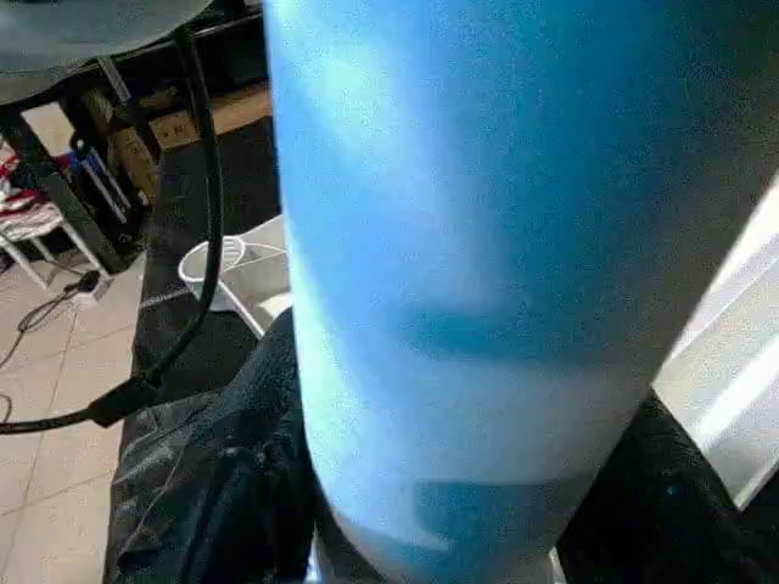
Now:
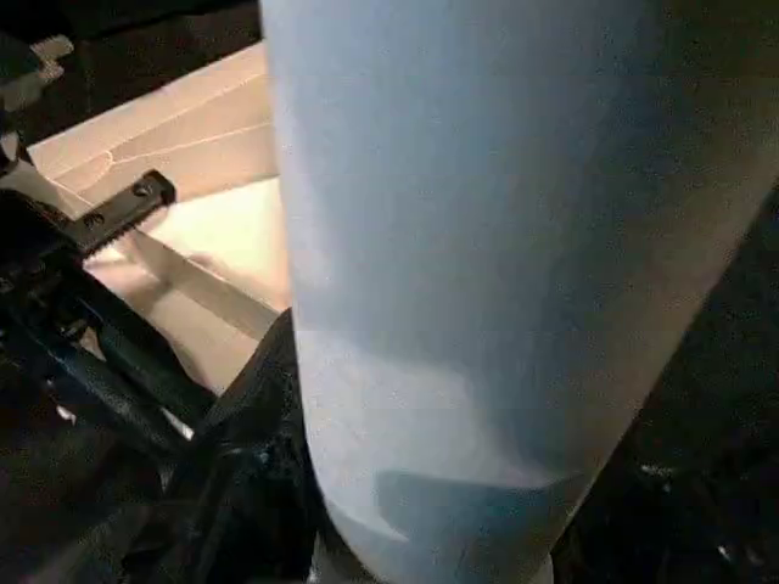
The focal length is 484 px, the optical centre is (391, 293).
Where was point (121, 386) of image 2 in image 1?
hidden
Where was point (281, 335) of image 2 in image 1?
on the gripper
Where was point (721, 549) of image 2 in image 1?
out of view
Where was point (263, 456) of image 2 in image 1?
on the gripper
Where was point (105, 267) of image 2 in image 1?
hidden
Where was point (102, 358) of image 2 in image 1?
hidden
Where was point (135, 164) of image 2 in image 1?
hidden
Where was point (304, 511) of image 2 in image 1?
on the gripper
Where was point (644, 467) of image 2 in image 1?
on the gripper
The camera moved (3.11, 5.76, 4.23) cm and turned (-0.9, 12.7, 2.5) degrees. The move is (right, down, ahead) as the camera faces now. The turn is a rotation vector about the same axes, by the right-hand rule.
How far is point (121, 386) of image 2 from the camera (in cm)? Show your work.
Same point in image 1: hidden, so can't triangulate
Depth by eye ≈ 18.4 cm
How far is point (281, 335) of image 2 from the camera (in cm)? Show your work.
Same point in image 1: it moves with the camera, so can't triangulate
Depth by eye ≈ 8.8 cm
